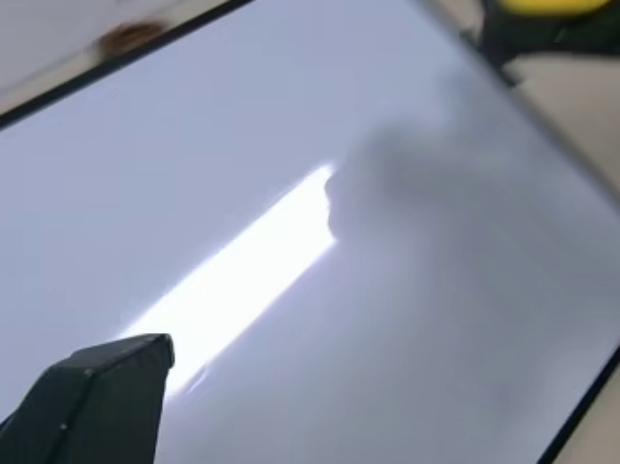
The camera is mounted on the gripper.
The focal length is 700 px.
Distance of the spot at (168, 53) from camera < 20 in? Return a boolean.
Answer: true
Report the depth value at the spot at (228, 276).
Answer: 8.8 in
Estimate how far the spot at (403, 381) lies from the spot at (170, 239) in the physical scene.
Answer: 3.5 in
Distance of the spot at (403, 381) from the lens?
Answer: 8.8 in
